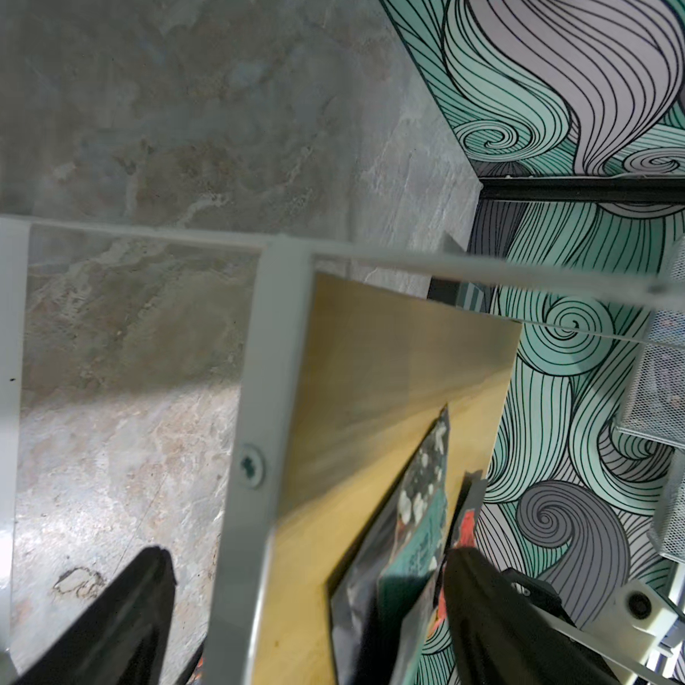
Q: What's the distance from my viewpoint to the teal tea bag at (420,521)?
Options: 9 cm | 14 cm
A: 14 cm
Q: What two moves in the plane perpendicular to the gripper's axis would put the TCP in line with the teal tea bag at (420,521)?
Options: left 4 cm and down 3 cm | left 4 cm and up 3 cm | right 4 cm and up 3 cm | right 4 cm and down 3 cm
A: right 4 cm and down 3 cm
